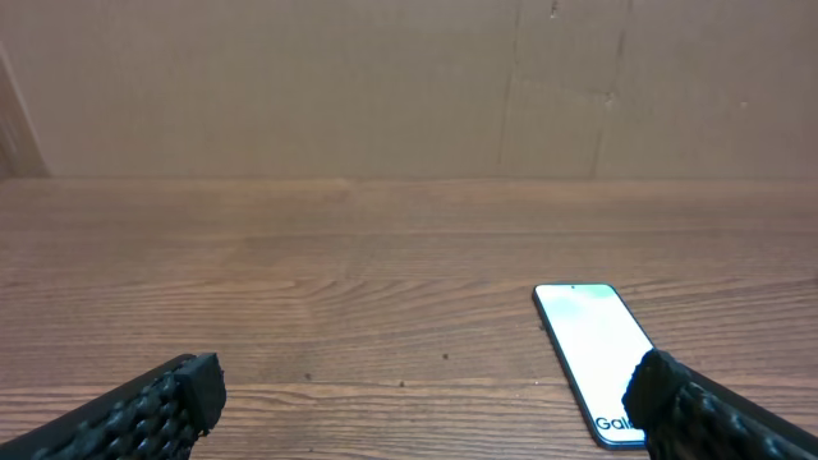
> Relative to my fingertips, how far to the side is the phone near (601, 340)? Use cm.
right 15.0
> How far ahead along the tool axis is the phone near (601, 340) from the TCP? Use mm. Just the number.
182
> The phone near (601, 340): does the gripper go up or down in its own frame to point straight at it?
down
